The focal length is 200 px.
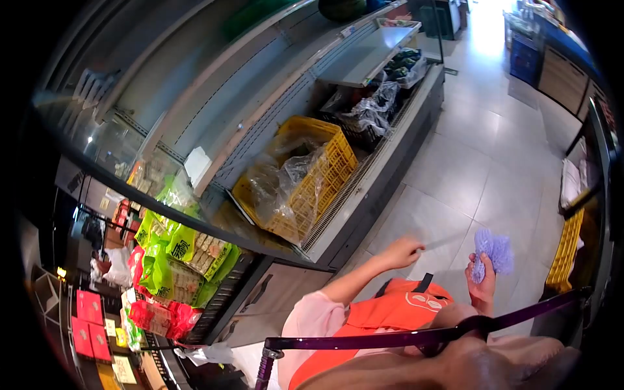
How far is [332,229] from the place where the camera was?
103.9 cm

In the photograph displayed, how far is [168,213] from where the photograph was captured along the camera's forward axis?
0.37 m

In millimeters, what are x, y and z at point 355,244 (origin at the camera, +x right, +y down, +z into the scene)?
(251, 338, 1375)

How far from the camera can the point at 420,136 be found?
1.46 metres

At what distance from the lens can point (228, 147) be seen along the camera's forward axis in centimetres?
64.2

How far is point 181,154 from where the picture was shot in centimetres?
82.4

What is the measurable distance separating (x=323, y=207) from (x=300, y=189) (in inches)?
10.99

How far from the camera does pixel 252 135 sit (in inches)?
41.55

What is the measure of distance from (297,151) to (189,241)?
76.4cm

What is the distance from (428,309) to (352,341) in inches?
5.74

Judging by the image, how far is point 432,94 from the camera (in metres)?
1.31

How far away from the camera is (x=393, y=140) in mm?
1122

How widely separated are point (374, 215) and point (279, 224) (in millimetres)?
774

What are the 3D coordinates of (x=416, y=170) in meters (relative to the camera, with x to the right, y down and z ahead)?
(0.826, -0.220, 1.551)

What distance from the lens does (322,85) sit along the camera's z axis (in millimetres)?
1179

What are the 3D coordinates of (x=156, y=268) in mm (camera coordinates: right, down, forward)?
(-586, 259, 496)

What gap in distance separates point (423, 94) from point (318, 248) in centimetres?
127.6
